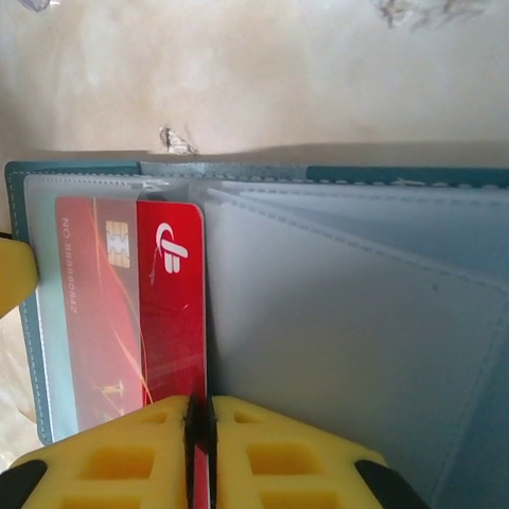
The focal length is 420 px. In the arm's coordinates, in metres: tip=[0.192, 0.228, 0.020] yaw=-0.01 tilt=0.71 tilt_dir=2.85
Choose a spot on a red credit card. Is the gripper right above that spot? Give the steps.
Red credit card: at (168, 318)
Spot straight below the gripper: (233, 392)
Offset right in the image ≈ -0.010 m
Offset up in the image ≈ 0.021 m
Image right, in the arm's axes = (cos(yaw), sin(yaw)) = (cos(-0.01), sin(-0.01)) = (1.000, -0.010)
Image up, in the arm's axes = (-sin(yaw), cos(yaw)) = (0.010, 1.000)
Move = offset right × image right + offset up × image up = -0.010 × (1.000, -0.010) + 0.021 × (0.010, 1.000) = (-0.010, 0.021) m
New position = tip + move = (0.192, 0.228) + (-0.010, 0.021) = (0.182, 0.249) m
Distance to move = √((-0.010)² + 0.021²) = 0.023 m
Lined up (within 0.02 m)? 0.023 ≥ 0.02, so no
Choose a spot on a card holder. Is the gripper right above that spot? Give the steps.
Card holder: at (369, 318)
Spot straight below the gripper: (233, 392)
Offset right in the image ≈ 0.032 m
Offset up in the image ≈ 0.031 m
Image right, in the arm's axes = (cos(yaw), sin(yaw)) = (cos(-0.01), sin(-0.01)) = (1.000, -0.010)
Image up, in the arm's axes = (-sin(yaw), cos(yaw)) = (0.010, 1.000)
Move = offset right × image right + offset up × image up = 0.032 × (1.000, -0.010) + 0.031 × (0.010, 1.000) = (0.032, 0.031) m
New position = tip + move = (0.192, 0.228) + (0.032, 0.031) = (0.224, 0.259) m
Distance to move = √(0.032² + 0.031²) = 0.045 m
Lined up (within 0.02 m)? 0.045 ≥ 0.02, so no
